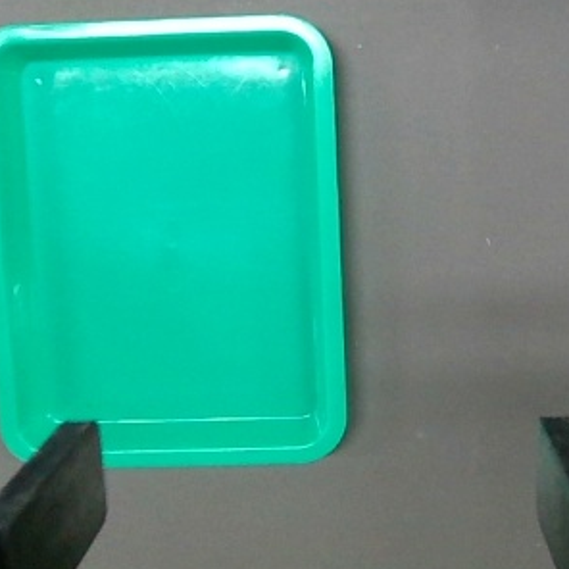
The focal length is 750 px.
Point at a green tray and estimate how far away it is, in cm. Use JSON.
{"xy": [156, 158], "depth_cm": 56.6}
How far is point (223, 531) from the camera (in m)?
0.595
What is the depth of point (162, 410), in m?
0.583
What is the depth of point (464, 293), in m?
0.572
